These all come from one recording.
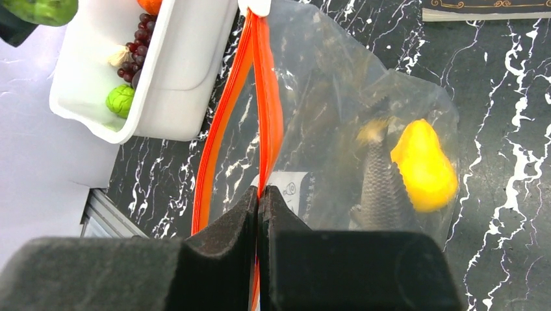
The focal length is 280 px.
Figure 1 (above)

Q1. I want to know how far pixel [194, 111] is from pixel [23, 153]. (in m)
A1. ~0.392 meters

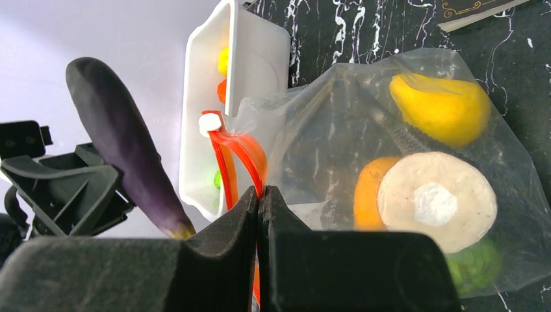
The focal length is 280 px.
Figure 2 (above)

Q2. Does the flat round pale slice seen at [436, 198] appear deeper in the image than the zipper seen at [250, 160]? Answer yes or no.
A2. yes

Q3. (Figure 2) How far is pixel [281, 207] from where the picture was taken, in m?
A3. ~0.112 meters

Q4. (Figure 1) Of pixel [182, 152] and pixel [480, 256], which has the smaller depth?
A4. pixel [480, 256]

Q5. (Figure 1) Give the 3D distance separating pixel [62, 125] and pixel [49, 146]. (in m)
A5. ~0.052 meters

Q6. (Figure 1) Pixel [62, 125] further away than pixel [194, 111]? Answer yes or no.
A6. yes

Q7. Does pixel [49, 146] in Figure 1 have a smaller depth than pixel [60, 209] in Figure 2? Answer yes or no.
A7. no

